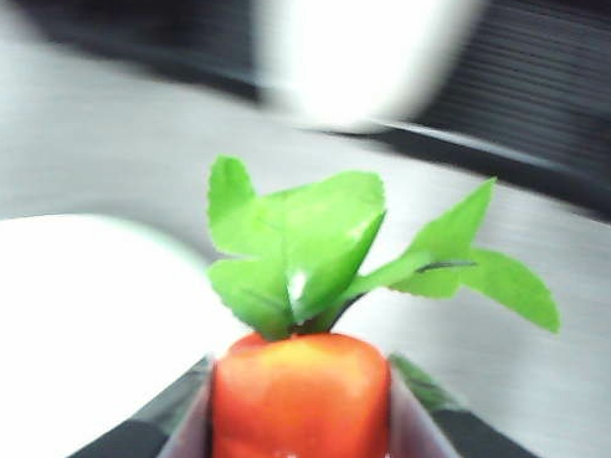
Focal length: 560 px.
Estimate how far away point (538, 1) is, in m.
0.27
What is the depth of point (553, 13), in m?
0.26
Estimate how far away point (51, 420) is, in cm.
25.7
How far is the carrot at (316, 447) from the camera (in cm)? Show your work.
Physical size ~ 3.5 cm
Opposite edges: (212, 445), (385, 449)
Apparent size = sqrt((385 - 212)**2 + (449 - 445)**2) = 173 px
Distance from the camera = focal length * physical size / apparent size = 560 * 3.5 / 173 = 11.3 cm
